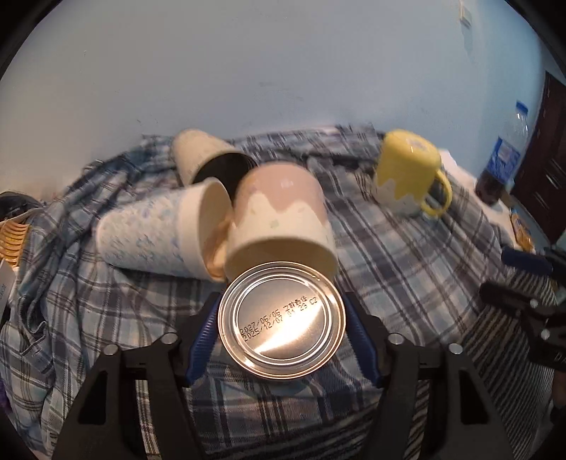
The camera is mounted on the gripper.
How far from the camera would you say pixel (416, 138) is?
Approximately 0.227 meters.
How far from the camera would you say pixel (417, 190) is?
Approximately 0.228 meters.
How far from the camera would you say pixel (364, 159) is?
Approximately 0.318 meters.
